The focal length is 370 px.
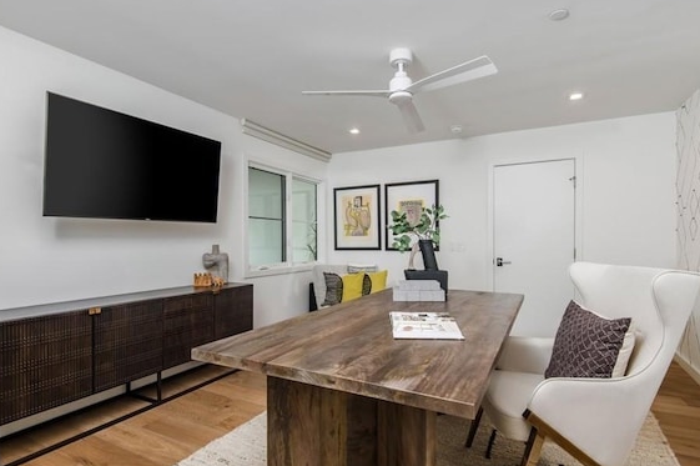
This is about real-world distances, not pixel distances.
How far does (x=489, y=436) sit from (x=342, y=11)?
2.45m

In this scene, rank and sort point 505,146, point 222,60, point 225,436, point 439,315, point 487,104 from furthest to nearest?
1. point 505,146
2. point 487,104
3. point 222,60
4. point 225,436
5. point 439,315

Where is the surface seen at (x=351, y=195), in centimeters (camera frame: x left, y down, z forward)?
(-2, -50, 497)

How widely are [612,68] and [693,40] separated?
43 centimetres

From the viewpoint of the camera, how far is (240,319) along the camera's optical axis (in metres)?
3.14

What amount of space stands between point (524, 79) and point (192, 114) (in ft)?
8.90

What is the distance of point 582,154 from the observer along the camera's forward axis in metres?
3.73

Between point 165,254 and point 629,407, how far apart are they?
3.07 m

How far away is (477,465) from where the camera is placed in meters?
1.78

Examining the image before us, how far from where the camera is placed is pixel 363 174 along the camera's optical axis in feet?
16.2

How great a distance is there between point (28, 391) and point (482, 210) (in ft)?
13.2

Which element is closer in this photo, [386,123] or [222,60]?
[222,60]

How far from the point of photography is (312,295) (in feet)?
14.9

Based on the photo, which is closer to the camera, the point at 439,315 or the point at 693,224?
the point at 439,315

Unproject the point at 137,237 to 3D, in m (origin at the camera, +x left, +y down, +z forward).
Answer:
(1.60, 0.04, 2.86)

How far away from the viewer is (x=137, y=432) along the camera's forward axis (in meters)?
2.20

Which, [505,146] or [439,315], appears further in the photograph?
[505,146]

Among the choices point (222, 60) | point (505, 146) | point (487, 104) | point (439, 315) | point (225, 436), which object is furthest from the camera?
point (505, 146)

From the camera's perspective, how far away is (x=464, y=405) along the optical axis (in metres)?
0.81

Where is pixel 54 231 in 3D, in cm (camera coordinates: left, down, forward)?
(185, 0, 238)

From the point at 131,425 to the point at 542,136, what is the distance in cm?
436

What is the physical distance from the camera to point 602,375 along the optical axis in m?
1.31

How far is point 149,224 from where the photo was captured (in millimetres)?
2951
